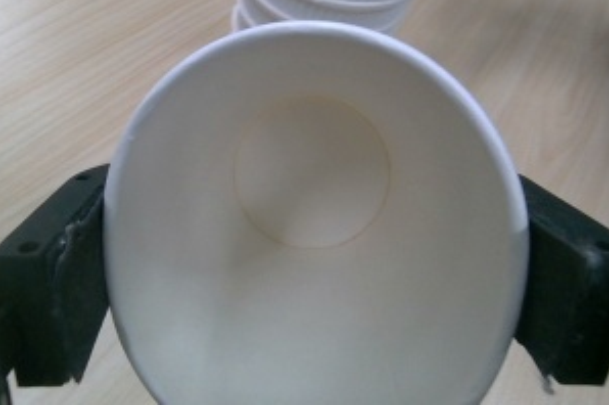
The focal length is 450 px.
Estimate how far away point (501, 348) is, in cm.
7.0
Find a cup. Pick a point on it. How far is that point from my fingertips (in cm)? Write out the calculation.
Where the fingertips would meet: pixel (287, 189), depth: about 11.4 cm
Cup: pixel (313, 230), depth: about 11.2 cm
Ahead = object depth - fingertip depth = 11.2 - 11.4 = -0.2 cm
Right of the fingertips: about 0.7 cm
Down from the fingertips: about 1.0 cm
Straight-line distance = sqrt(ahead^2 + right^2 + down^2) = sqrt((-0.2)^2 + 0.7^2 + 1.0^2) = 1.2 cm
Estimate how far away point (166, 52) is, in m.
0.272
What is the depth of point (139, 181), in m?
0.084
